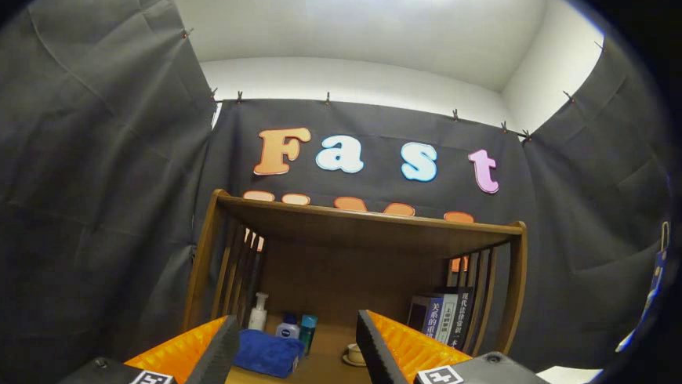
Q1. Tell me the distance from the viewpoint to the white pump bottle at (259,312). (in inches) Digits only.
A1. 25.1

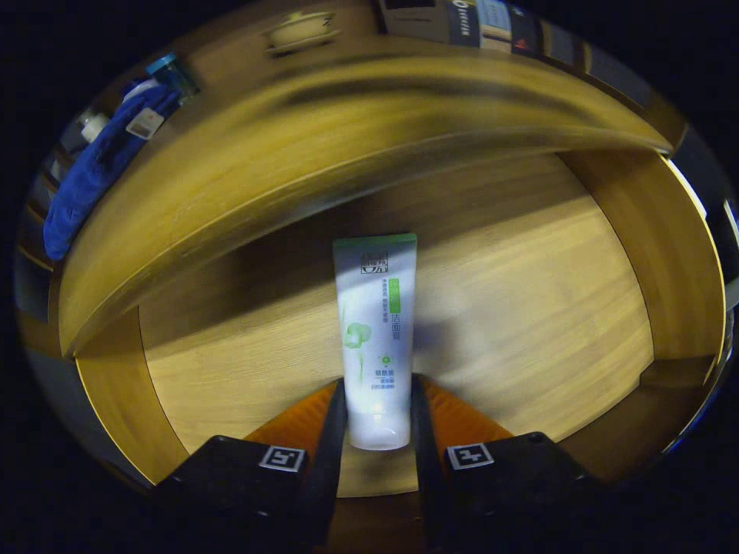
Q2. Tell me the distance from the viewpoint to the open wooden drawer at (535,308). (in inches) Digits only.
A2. 5.4

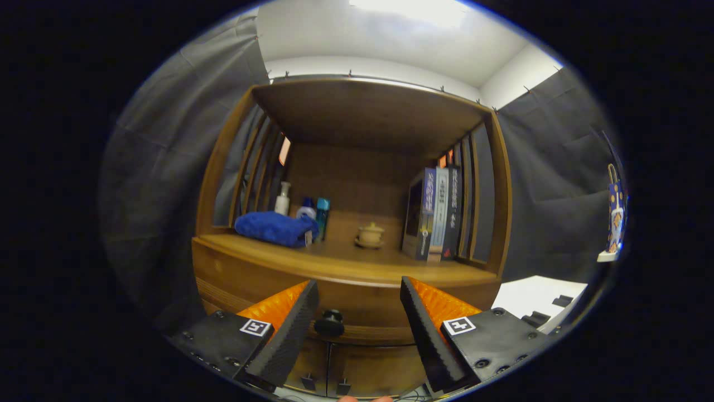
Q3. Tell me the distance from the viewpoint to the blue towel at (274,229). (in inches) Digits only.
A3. 14.9

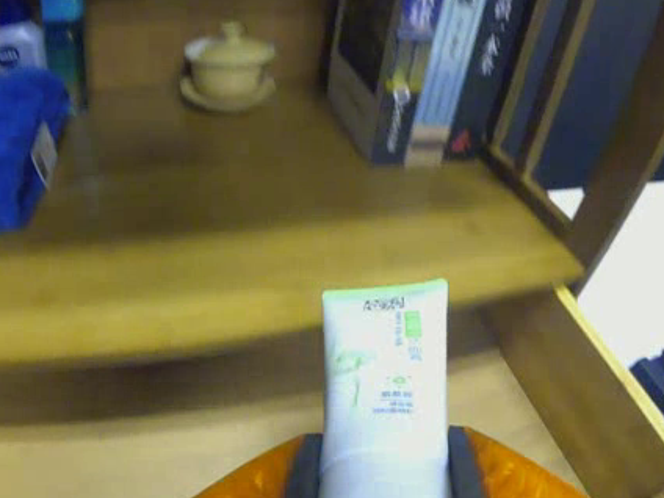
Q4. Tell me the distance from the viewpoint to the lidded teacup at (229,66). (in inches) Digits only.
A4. 17.7

